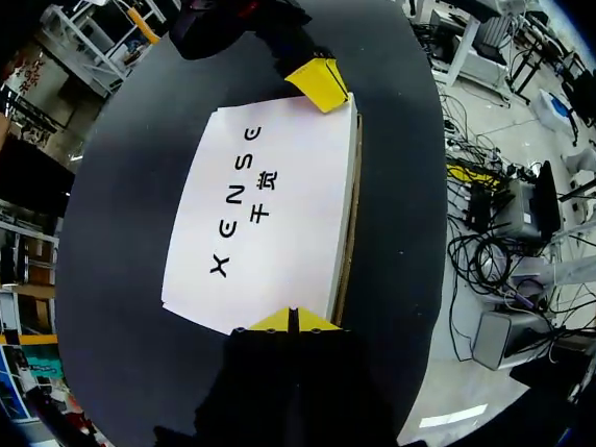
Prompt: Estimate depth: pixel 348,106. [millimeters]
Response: The depth is 168 mm.

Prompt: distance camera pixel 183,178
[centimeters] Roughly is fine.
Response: Approximately 22 cm.

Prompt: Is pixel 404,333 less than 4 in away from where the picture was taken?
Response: No

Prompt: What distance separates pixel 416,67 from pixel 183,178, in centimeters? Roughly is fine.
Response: Straight line: 34 cm.

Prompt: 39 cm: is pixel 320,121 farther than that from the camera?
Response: No

